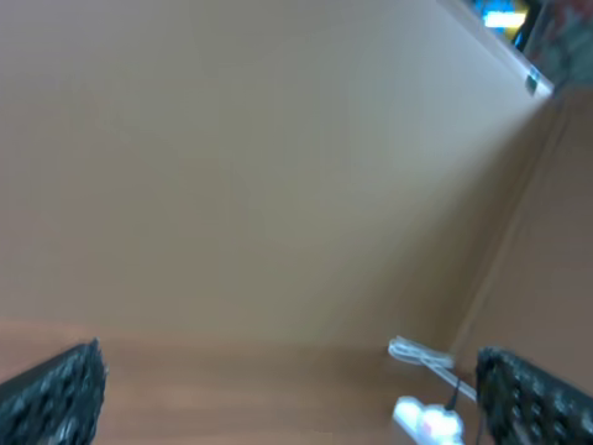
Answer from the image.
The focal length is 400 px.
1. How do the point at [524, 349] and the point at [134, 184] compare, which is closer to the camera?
the point at [134, 184]
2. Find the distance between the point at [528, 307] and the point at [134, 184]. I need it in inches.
35.8 inches
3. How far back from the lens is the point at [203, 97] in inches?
23.6 inches
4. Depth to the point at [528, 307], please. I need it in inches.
37.4 inches
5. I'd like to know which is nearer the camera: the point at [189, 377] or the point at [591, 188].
the point at [189, 377]
